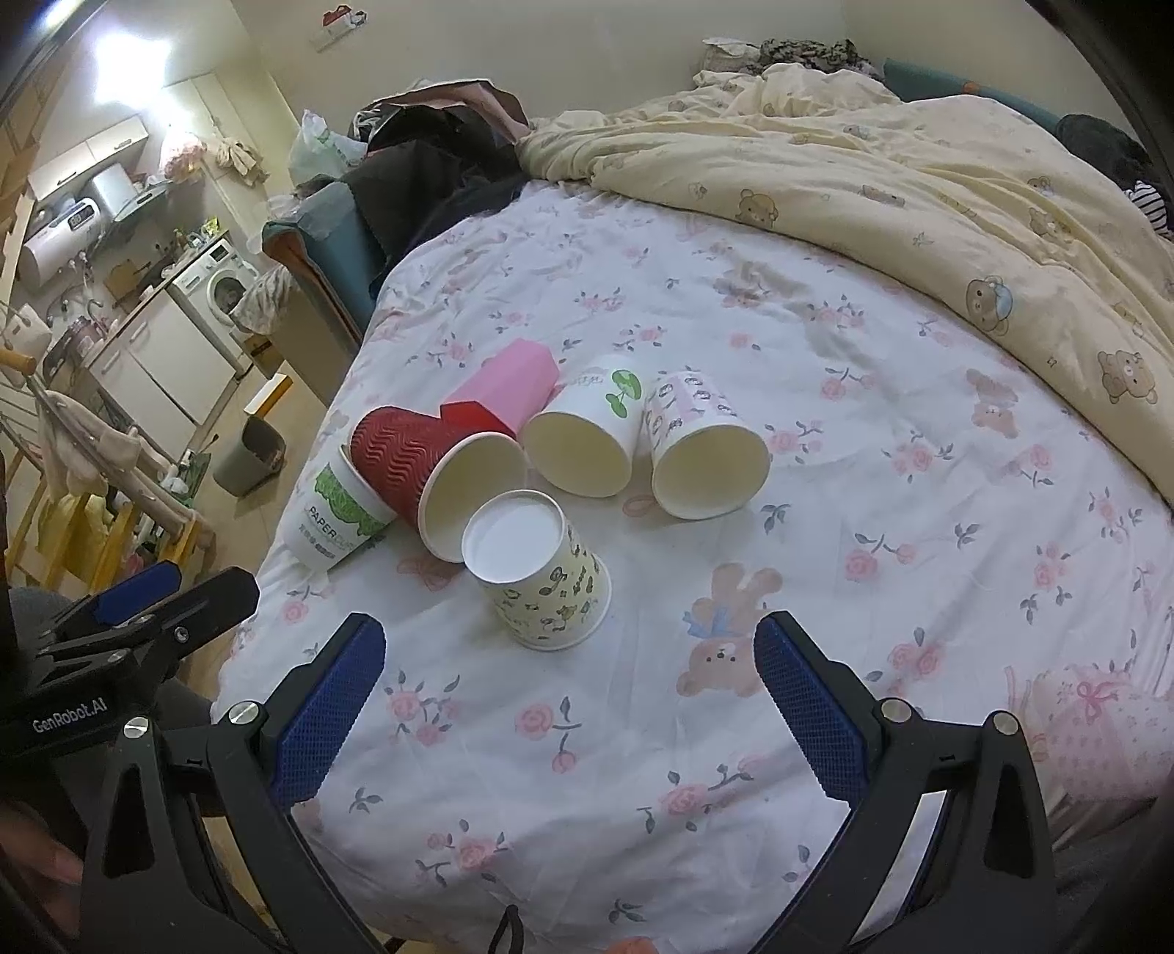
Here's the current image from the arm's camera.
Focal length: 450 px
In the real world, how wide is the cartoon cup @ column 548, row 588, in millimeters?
53
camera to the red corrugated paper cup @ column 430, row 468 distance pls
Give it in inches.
9.7
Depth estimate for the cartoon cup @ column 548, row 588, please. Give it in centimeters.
20.8
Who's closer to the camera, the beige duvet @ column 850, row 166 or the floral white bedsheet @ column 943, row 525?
floral white bedsheet
